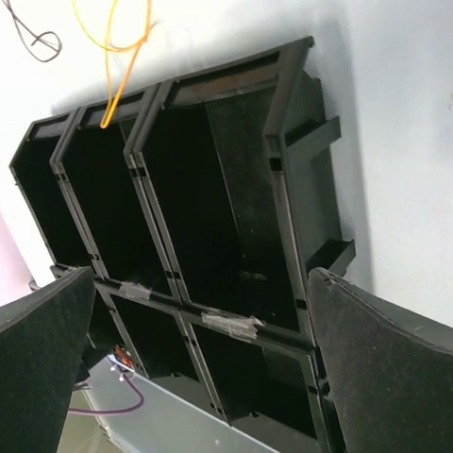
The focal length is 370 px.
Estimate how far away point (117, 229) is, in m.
0.394
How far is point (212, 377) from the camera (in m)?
0.339
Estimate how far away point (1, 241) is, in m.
0.832
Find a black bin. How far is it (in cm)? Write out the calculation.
Position in the image: (30, 164)
Edge pixels: (40, 120), (55, 262)
Size in pixels = √((55 − 40)² + (262 − 120)²) = 143 px
True size ≈ 17.6 cm
Depth = focal length × true size ÷ size in pixels = 370 × 17.6 ÷ 143 = 45.5 cm
